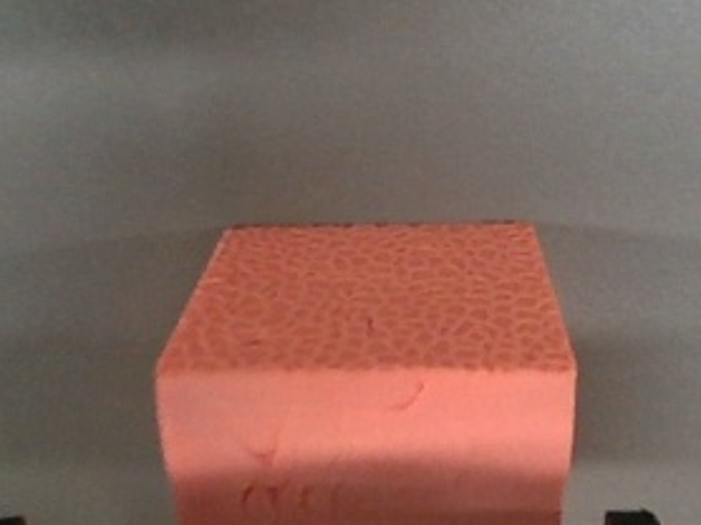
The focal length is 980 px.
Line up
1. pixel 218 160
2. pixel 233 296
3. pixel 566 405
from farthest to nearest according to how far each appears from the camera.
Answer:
pixel 218 160 > pixel 233 296 > pixel 566 405

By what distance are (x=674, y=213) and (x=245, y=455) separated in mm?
99

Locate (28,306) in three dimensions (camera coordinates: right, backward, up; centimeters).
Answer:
(-6.7, -20.7, -0.9)

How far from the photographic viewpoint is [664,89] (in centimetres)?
18.1

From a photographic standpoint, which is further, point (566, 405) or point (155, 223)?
point (155, 223)

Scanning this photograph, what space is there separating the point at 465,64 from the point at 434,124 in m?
0.013

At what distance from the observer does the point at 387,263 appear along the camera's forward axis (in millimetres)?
177

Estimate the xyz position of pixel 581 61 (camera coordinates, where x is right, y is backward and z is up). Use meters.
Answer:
(0.044, -0.181, 0.038)

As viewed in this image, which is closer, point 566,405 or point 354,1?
point 566,405

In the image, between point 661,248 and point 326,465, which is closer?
point 326,465

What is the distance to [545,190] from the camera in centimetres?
19.1

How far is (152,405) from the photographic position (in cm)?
21.4

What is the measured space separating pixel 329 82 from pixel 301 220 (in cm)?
2.9

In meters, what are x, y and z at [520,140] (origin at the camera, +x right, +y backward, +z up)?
(0.033, -0.187, 0.024)

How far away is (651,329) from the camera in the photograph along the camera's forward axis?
20.0cm

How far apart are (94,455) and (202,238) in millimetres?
58

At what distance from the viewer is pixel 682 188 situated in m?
0.189

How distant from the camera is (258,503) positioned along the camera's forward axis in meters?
0.148

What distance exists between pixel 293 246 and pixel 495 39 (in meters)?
0.055

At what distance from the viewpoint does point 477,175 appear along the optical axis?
190 mm

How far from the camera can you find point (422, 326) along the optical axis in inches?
6.03

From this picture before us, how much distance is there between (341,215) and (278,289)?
31mm

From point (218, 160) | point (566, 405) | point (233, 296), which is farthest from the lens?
point (218, 160)
